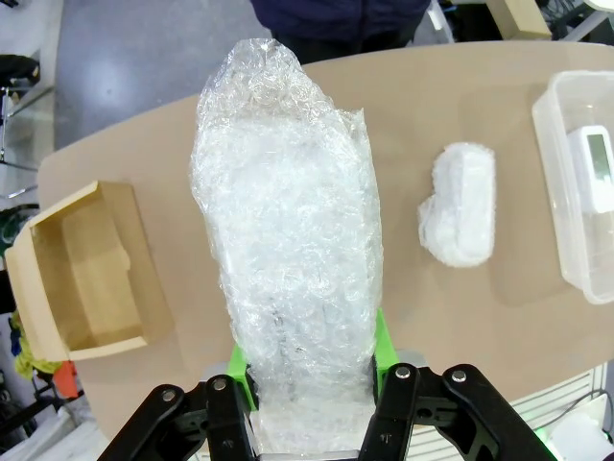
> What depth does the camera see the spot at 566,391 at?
0.590 metres.
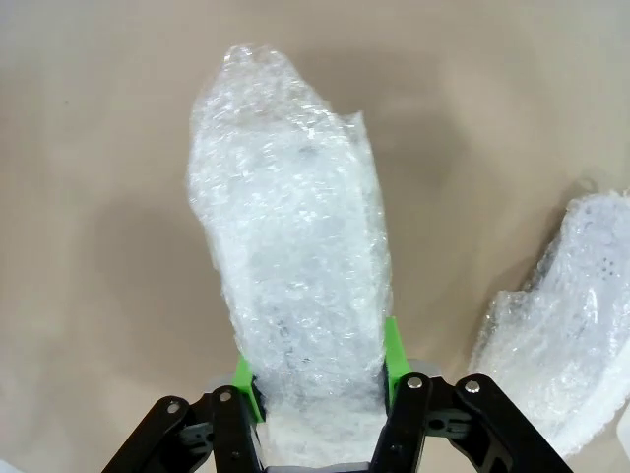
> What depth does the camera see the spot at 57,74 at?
0.153 metres.
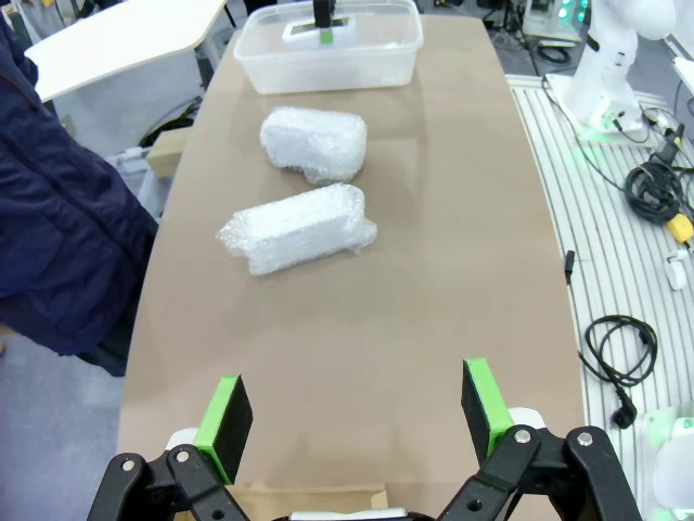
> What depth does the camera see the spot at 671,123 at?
0.760 metres.
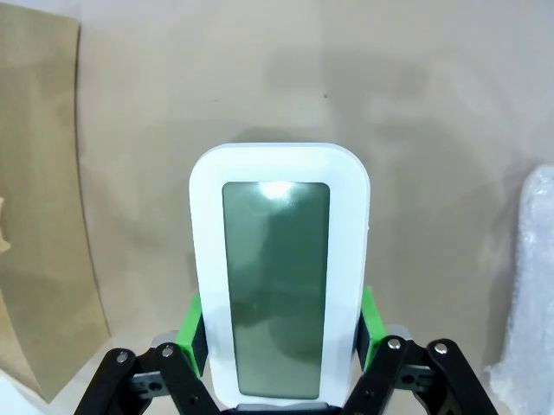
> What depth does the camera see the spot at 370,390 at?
0.078 metres.
